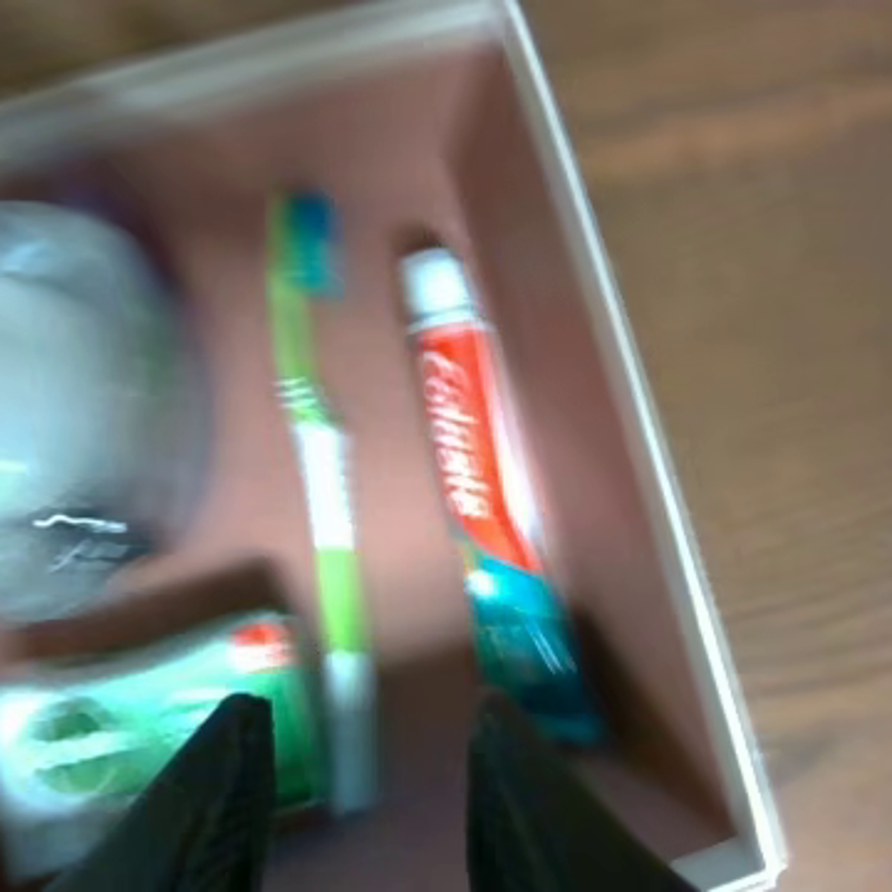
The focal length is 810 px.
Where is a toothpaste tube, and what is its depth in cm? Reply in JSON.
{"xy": [519, 610], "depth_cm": 24.9}
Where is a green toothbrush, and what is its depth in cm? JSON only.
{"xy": [298, 214], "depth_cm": 25.8}
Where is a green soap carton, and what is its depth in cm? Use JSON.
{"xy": [83, 729], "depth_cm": 22.3}
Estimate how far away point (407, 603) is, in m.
0.256
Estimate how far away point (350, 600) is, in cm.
25.6
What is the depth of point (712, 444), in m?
0.260
